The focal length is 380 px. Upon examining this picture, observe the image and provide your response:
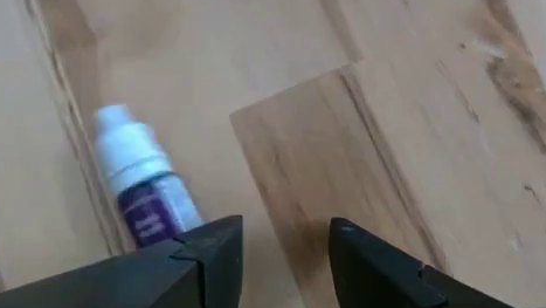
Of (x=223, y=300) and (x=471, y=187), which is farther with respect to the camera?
(x=471, y=187)

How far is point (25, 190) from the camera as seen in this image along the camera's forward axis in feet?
0.399

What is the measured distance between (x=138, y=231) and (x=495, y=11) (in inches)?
4.75

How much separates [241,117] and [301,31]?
0.106 feet

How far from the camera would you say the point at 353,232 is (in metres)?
0.094

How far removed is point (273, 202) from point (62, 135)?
0.239 feet

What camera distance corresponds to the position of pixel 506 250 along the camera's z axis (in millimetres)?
110

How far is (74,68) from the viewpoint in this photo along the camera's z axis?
0.124 metres

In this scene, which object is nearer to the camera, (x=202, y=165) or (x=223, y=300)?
(x=223, y=300)

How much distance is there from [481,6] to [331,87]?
0.162 ft

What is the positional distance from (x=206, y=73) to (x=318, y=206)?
54mm

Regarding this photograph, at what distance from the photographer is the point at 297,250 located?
11.4 centimetres

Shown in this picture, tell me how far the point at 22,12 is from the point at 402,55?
12.6cm

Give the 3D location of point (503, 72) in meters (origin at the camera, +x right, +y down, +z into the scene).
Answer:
(0.067, -0.024, 0.114)

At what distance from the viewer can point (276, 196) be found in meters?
0.116

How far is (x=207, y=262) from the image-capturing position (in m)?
0.072

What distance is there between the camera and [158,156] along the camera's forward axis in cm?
10.8

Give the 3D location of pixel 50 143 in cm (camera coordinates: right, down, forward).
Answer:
(-7.4, -0.3, 12.2)

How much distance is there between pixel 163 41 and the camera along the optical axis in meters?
0.122

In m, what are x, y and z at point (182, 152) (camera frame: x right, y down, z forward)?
(-0.028, 0.000, 0.119)
